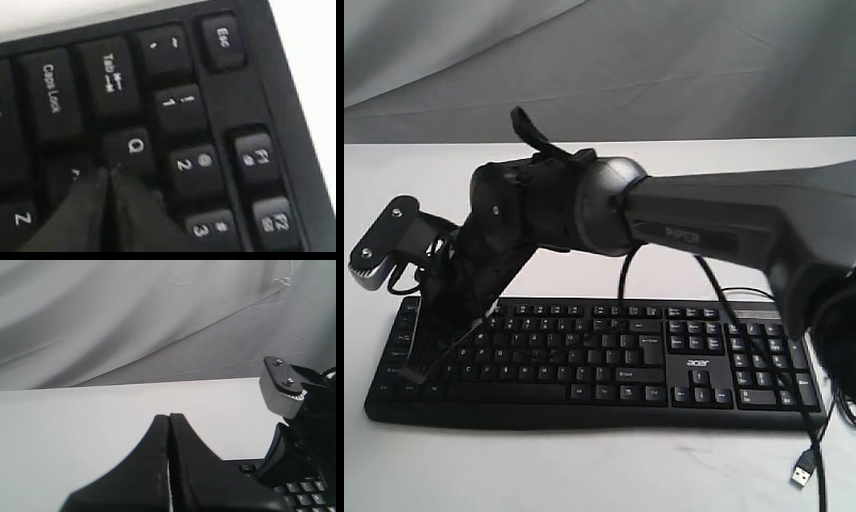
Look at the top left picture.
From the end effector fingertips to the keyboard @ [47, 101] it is 4.9 centimetres.
